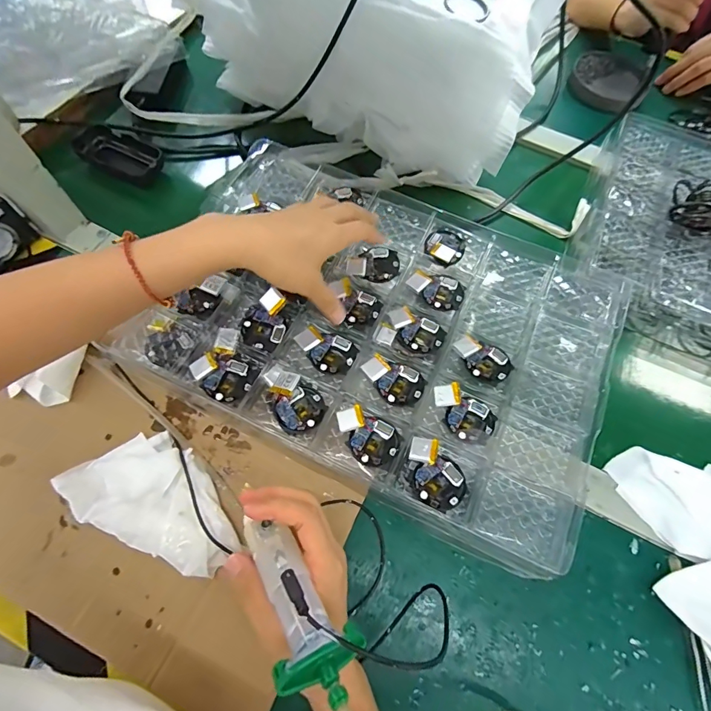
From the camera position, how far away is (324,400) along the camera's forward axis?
36.0 cm

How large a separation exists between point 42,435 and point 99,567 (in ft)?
0.440

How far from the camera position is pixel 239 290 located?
406 millimetres

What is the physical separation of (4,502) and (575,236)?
0.660 metres

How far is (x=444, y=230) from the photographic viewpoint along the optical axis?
447mm

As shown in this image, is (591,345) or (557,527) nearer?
(557,527)

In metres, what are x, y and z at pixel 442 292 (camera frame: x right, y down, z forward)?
(0.091, -0.065, 0.418)

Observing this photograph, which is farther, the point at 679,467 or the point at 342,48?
the point at 342,48

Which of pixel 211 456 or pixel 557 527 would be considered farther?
pixel 211 456

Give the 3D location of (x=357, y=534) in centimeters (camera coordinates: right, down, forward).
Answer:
(0.2, 15.7, 35.3)

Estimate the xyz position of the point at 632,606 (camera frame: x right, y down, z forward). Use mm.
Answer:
(236, 214, 342)

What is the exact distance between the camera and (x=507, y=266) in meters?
0.441

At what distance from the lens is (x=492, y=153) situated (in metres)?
0.466

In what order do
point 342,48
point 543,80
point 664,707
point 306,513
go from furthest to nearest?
point 543,80
point 342,48
point 664,707
point 306,513

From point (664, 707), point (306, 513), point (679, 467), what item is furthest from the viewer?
point (679, 467)

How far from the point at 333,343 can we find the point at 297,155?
27.8 centimetres

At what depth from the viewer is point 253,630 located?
330 millimetres

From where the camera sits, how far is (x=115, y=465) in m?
0.335

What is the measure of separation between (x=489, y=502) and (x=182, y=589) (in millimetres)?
261

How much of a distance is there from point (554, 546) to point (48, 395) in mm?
468

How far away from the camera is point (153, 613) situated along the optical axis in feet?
1.040

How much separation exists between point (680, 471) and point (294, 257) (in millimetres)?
412

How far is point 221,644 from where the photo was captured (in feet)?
1.055
